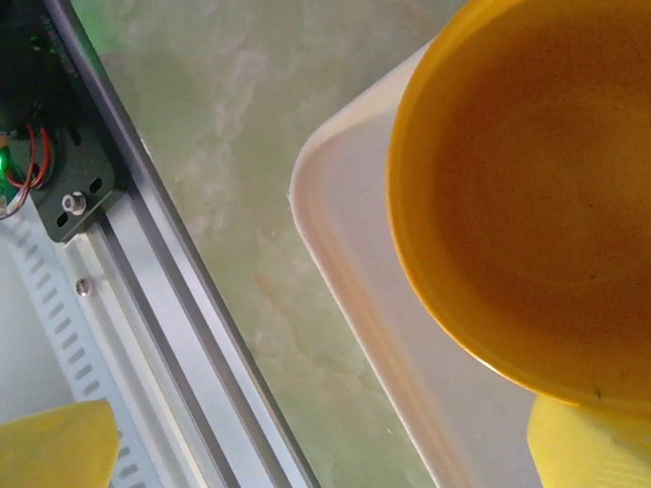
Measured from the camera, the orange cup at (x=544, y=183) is 0.148 meters away.
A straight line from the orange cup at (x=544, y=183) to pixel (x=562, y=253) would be 0.024 meters long.
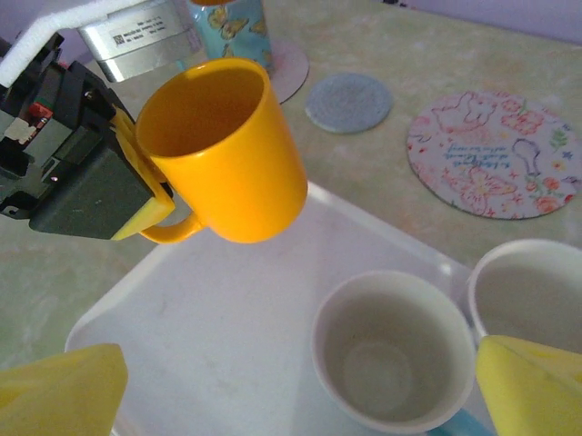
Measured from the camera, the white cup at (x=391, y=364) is 0.266 meters away.
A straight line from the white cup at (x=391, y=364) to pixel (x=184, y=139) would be 0.223 meters long.
